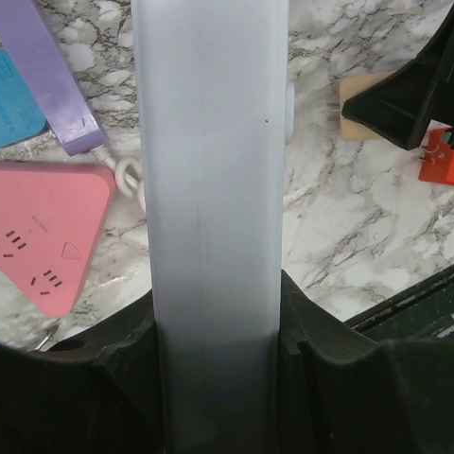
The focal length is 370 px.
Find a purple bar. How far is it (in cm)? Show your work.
Position in the image: (28, 42)
Edges: (25, 81), (64, 59)
Size in pixels = √((64 - 25)² + (81 - 59)²) = 45 px
True size ≈ 3.1 cm
Distance from the camera = focal length × true size / size in pixels = 370 × 3.1 / 45 = 25.5 cm
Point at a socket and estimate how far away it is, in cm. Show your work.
Position in the image: (34, 217)
Edges: (23, 292), (28, 163)
Size in pixels = √((28 - 23)² + (292 - 163)²) = 129 px
True size ≈ 10.7 cm
Distance from the camera = focal length × true size / size in pixels = 370 × 10.7 / 129 = 30.7 cm
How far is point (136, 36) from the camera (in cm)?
6.8
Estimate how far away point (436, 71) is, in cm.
25.0
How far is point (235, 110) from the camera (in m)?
0.071
